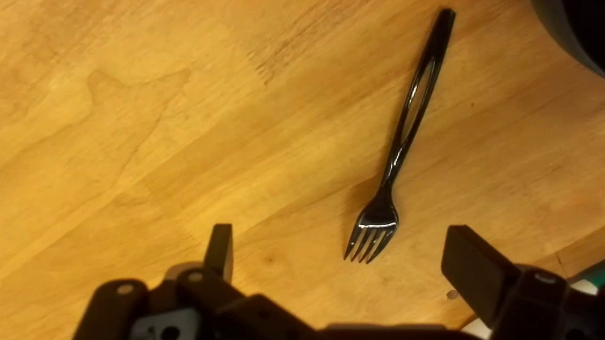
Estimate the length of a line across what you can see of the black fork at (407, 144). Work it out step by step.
Physical span ≈ 16.0 cm
Opposite edges: (362, 261), (449, 40)
Span in pixels = sqrt((449 - 362)^2 + (261 - 40)^2) = 238 px
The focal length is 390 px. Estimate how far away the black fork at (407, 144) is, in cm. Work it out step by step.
Depth = focal length * physical span / span in pixels = 390 * 16.0 / 238 = 26.2 cm
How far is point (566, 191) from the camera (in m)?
0.277
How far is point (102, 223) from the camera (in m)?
0.294
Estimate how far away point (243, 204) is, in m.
0.286
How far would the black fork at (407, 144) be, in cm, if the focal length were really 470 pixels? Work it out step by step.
Depth = focal length * physical span / span in pixels = 470 * 16.0 / 238 = 31.6 cm
